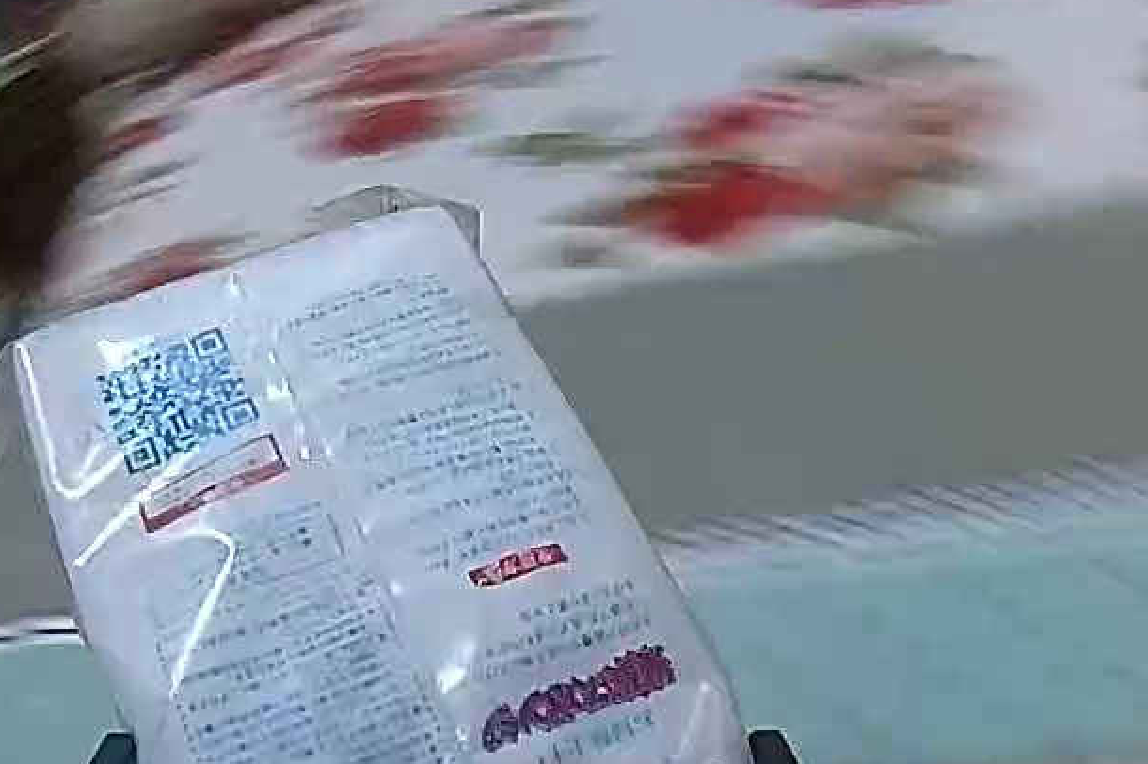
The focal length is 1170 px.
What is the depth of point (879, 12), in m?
0.684
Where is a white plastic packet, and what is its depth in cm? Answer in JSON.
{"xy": [424, 702], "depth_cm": 10.4}
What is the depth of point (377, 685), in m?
0.105
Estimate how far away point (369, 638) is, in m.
0.108
